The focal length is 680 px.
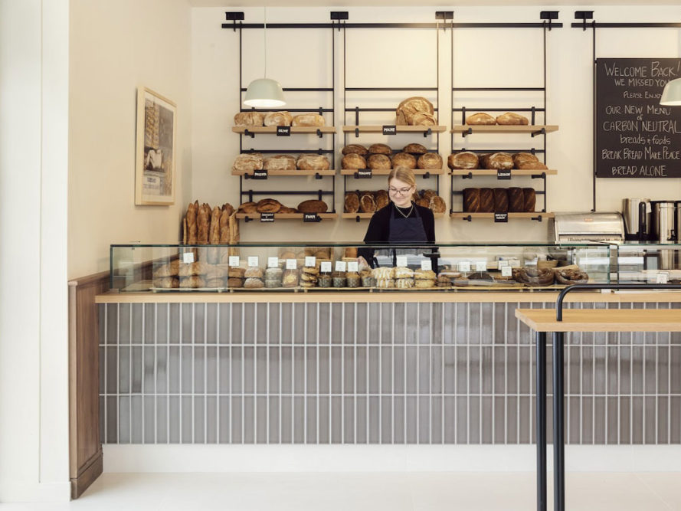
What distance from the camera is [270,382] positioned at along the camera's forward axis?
10.3 feet

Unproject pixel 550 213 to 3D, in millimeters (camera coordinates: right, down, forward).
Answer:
(1492, -300, 4805)

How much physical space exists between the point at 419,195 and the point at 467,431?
2.16 m

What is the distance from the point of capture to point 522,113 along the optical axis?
504 centimetres

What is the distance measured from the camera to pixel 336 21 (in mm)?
5027

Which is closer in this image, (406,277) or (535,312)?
(535,312)

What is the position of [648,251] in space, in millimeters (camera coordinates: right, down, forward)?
(1412, -18, 3100)

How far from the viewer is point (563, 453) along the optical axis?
2.20 metres

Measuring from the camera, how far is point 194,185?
200 inches

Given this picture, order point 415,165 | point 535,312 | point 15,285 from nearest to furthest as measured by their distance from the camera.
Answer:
point 535,312 < point 15,285 < point 415,165

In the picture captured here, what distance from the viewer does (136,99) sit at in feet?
12.2

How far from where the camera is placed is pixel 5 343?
2816mm

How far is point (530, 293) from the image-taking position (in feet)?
10.2

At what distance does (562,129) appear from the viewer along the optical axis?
199 inches

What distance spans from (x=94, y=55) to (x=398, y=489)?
94.0 inches

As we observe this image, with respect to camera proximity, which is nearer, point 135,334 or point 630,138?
point 135,334

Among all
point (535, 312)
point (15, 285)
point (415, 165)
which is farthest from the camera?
point (415, 165)

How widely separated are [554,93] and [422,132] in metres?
1.06

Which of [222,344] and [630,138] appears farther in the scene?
[630,138]

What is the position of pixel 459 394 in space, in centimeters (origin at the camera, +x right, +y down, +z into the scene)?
(55, 64, 313)

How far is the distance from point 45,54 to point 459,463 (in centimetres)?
255

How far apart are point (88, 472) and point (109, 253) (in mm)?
1015

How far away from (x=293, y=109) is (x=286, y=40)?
52 centimetres
